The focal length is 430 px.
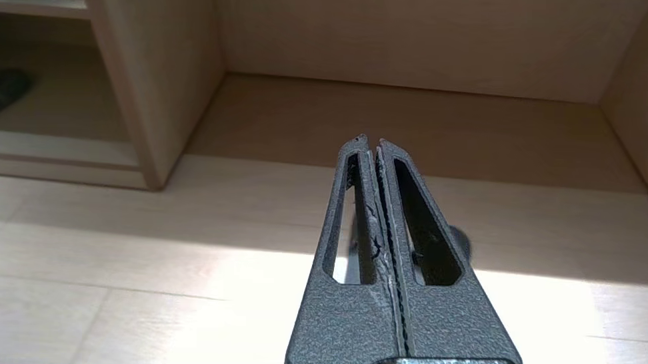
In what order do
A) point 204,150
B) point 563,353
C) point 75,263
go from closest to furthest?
point 563,353 → point 75,263 → point 204,150

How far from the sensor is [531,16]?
1115 mm

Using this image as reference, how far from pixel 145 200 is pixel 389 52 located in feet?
2.541

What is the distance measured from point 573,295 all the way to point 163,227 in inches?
33.34

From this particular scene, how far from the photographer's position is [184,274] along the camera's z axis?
2.789 ft

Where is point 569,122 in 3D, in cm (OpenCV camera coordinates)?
(70.8, -17.2, 120.5)

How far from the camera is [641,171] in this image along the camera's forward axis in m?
1.053

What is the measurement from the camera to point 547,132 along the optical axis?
1.174 m

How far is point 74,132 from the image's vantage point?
1027 mm

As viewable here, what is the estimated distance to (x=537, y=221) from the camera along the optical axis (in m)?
0.952

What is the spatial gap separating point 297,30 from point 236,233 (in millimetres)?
641

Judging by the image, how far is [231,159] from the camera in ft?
3.545

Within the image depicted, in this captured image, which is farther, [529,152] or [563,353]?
[529,152]

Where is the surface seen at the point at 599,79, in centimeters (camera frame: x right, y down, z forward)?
(80.6, -30.1, 121.1)

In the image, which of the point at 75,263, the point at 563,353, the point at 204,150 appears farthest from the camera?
the point at 204,150

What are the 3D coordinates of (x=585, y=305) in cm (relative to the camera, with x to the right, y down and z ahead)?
(50.2, 23.7, 80.9)

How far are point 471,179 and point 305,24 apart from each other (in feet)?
2.076

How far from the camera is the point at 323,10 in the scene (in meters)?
1.183

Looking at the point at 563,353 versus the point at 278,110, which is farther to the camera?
the point at 278,110

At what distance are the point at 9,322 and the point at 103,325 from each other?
0.163 metres

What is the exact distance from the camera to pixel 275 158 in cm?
108.7

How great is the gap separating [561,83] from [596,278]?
645 millimetres
